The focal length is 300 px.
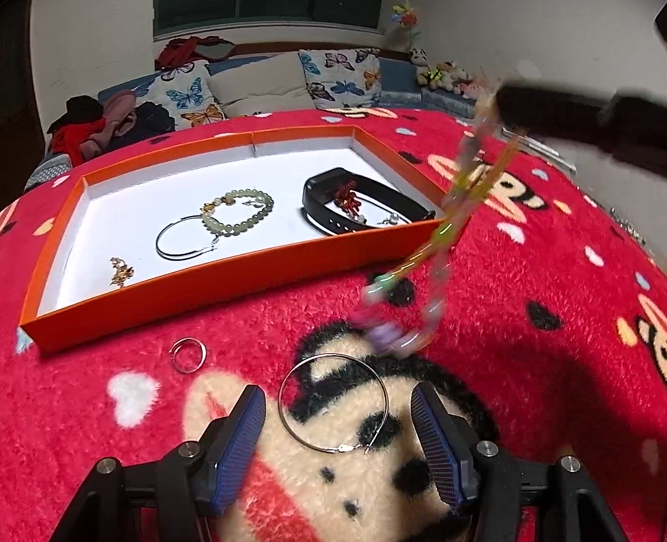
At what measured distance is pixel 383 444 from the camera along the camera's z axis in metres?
0.112

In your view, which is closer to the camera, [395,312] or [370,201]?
[395,312]

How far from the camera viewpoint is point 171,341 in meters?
0.139

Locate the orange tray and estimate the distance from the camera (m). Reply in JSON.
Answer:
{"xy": [219, 283], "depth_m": 0.147}

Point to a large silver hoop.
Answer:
(333, 404)

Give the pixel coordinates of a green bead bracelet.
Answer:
(239, 211)

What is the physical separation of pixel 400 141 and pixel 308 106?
5.009 feet

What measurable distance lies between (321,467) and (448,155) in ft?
1.294

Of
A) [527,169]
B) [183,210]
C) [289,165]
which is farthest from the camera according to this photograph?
[527,169]

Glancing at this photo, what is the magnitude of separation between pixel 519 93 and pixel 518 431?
0.148m

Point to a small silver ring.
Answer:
(188, 348)

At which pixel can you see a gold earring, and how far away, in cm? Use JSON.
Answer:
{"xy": [121, 273], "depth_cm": 16.7}

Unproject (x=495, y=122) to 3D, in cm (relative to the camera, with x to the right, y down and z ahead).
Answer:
(5.5, -5.3, 8.5)

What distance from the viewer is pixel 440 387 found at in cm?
13.3

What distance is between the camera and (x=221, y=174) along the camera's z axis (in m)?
0.265

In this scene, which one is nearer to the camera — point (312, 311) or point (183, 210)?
point (312, 311)

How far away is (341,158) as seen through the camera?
1.016 ft

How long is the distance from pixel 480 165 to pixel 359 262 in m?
0.292

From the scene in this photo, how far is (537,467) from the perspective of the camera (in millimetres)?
59

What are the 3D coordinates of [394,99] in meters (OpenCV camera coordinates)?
(0.440, -1.295, 1.980)

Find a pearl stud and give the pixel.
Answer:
[392,221]

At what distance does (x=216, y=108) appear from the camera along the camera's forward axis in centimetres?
139.3

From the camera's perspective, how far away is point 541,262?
22.7 centimetres
